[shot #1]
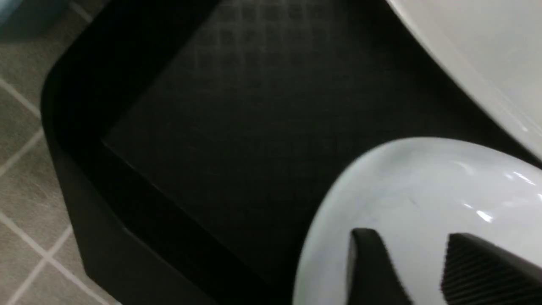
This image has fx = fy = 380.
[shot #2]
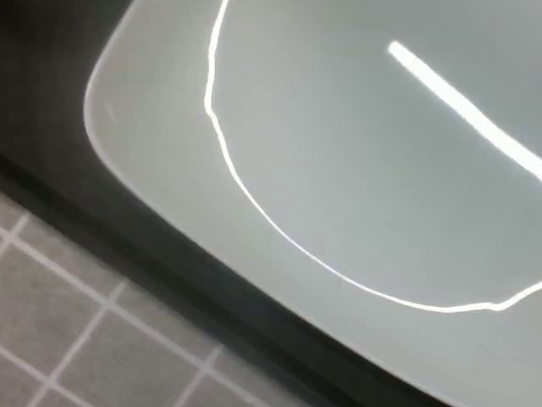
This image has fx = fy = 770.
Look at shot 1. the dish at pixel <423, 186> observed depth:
7 inches
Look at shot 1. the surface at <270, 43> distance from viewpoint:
7 inches
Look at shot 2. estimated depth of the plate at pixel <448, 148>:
13 inches
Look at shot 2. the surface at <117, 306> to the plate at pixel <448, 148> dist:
6 inches
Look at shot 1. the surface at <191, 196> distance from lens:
7 inches
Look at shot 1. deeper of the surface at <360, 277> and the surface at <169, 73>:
the surface at <169, 73>
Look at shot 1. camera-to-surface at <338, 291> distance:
7 inches
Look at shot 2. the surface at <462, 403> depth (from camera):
12 inches
